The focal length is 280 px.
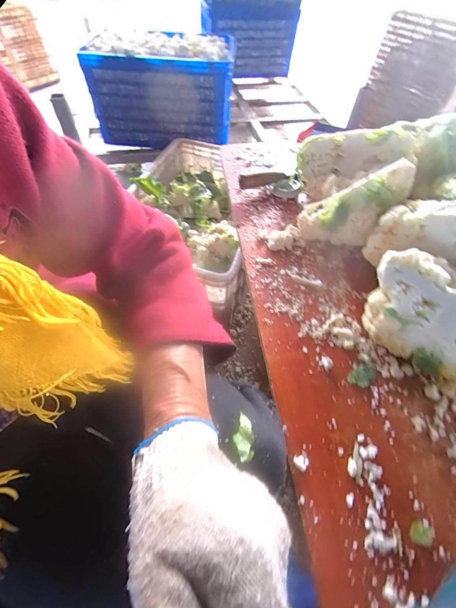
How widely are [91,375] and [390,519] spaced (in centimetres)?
30.3

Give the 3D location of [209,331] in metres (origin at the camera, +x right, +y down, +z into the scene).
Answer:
(-0.018, 0.027, 0.271)

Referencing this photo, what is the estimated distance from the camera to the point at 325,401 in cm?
32.2

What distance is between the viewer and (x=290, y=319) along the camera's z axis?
38.5cm

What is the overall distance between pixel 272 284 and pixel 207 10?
1.763 metres

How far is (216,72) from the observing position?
2.942ft

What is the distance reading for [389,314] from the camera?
312 millimetres

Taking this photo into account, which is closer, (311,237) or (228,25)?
(311,237)

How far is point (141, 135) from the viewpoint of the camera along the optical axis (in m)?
1.048

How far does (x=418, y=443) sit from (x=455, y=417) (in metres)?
0.061

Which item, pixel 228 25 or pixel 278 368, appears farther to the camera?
pixel 228 25

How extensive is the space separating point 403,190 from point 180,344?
39.8 centimetres

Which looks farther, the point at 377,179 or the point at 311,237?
the point at 311,237

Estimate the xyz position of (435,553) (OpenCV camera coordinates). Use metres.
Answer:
(0.188, 0.227, 0.251)

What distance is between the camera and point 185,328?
9.78 inches

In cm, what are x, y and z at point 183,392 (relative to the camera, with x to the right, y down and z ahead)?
(-3.3, 6.6, 20.6)

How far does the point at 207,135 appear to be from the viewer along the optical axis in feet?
3.464

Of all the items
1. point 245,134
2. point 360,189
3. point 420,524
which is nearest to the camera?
point 420,524

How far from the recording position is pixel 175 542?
124mm

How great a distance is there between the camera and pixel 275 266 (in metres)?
0.438

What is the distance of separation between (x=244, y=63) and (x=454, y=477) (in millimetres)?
2417

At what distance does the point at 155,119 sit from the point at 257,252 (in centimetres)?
87.6

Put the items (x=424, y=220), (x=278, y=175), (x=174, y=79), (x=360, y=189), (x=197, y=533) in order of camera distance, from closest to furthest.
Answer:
(x=197, y=533) → (x=424, y=220) → (x=360, y=189) → (x=278, y=175) → (x=174, y=79)
